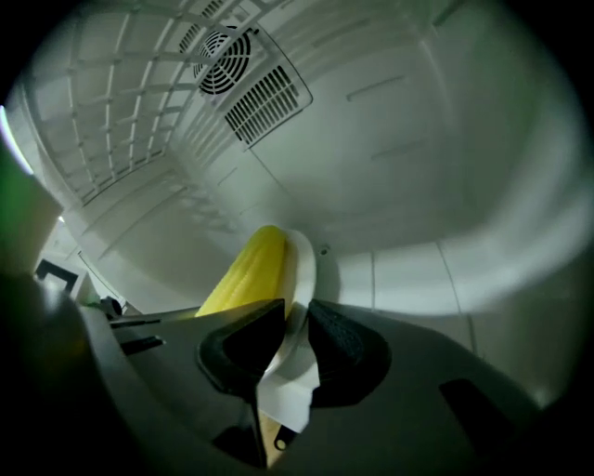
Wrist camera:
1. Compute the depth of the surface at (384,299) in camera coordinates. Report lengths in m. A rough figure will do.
The depth is 0.10 metres.
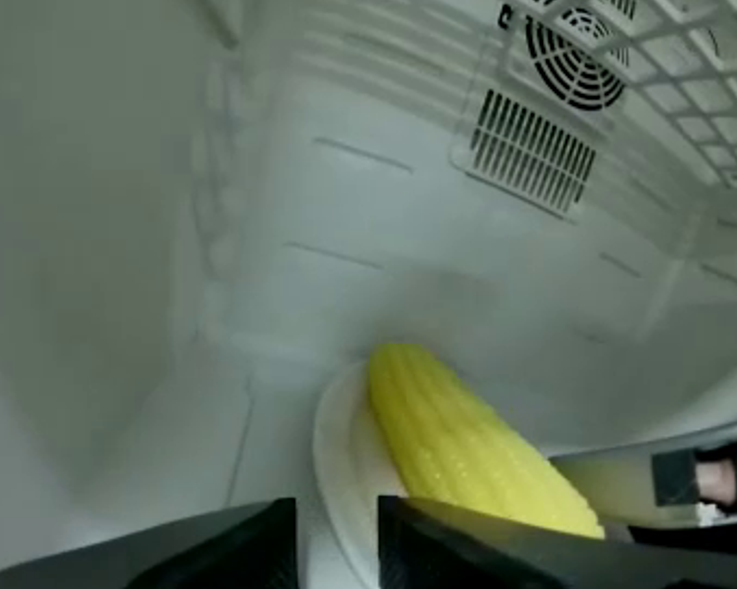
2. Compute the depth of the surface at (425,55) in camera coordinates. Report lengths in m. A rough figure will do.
The depth is 0.17 metres.
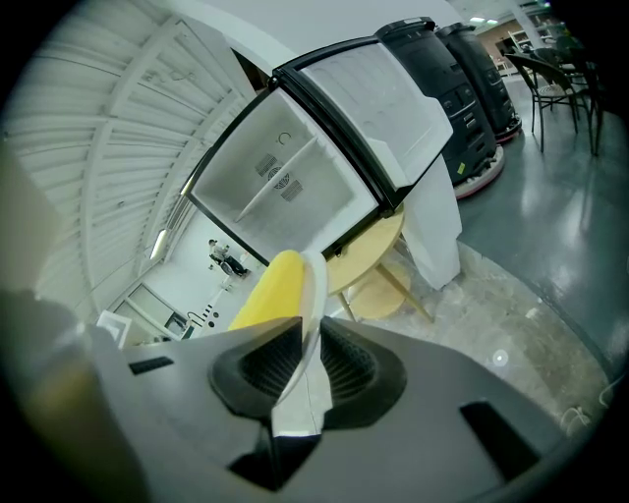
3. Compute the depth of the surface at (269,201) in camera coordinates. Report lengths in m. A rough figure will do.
The depth is 0.59 metres.
